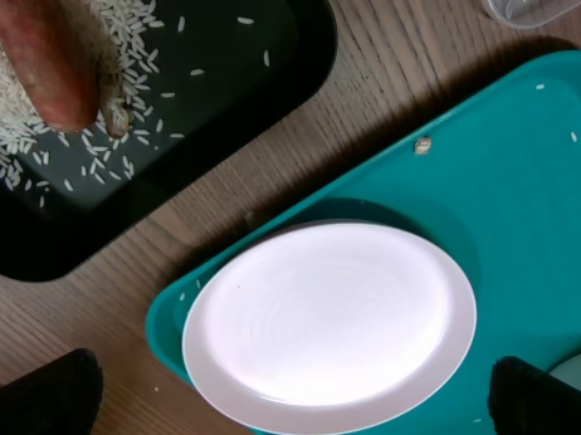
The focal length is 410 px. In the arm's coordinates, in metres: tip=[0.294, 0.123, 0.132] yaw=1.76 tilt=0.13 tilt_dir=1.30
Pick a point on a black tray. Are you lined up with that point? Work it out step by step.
Black tray: pixel (28, 240)
Spot straight below the gripper: (264, 160)
Error right in the picture ≈ -0.122 m
Error up in the picture ≈ -0.032 m
Picture right, in the arm's axes = (cos(yaw), sin(yaw)) = (cos(1.76), sin(1.76)) = (-0.188, 0.982)
Picture up, in the arm's axes = (-sin(yaw), cos(yaw)) = (-0.982, -0.188)
Move = error right × picture right + error up × picture up = -0.122 × (-0.188, 0.982) + (-0.032) × (-0.982, -0.188) = (0.054, -0.114) m
Goal = tip + move = (0.294, 0.123) + (0.054, -0.114) = (0.348, 0.009) m
Distance to move = √(0.054² + (-0.114)²) = 0.126 m
Lined up (within 0.02 m)? 0.126 ≥ 0.02, so no
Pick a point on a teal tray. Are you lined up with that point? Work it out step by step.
Teal tray: pixel (498, 196)
Spot straight below the gripper: (264, 160)
Error right in the picture ≈ 0.138 m
Error up in the picture ≈ -0.026 m
Picture right, in the arm's axes = (cos(yaw), sin(yaw)) = (cos(1.76), sin(1.76)) = (-0.188, 0.982)
Picture up, in the arm's axes = (-sin(yaw), cos(yaw)) = (-0.982, -0.188)
Move = error right × picture right + error up × picture up = 0.138 × (-0.188, 0.982) + (-0.026) × (-0.982, -0.188) = (0.000, 0.140) m
Goal = tip + move = (0.294, 0.123) + (0.000, 0.140) = (0.294, 0.263) m
Distance to move = √(0.000² + 0.140²) = 0.140 m
Lined up (within 0.02 m)? 0.140 ≥ 0.02, so no
